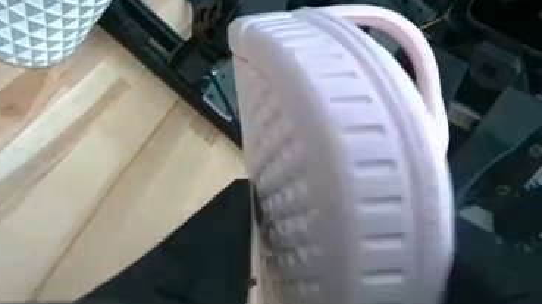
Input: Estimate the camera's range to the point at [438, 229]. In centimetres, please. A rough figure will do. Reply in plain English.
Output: It's about 7 centimetres away.
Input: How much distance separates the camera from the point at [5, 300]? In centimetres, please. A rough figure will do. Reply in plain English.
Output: That's 38 centimetres.
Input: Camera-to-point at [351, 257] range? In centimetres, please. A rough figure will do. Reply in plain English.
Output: That's 7 centimetres.
